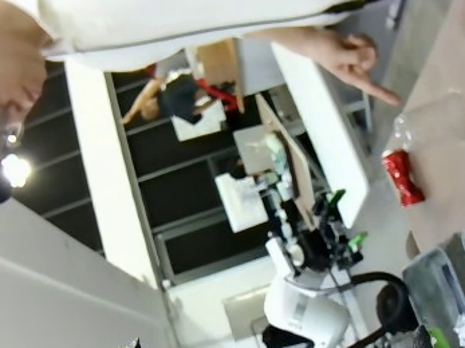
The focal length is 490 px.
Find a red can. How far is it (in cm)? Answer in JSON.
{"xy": [395, 161], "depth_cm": 99.3}
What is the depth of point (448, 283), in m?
0.986
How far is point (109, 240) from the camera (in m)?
5.154
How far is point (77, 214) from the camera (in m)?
5.084
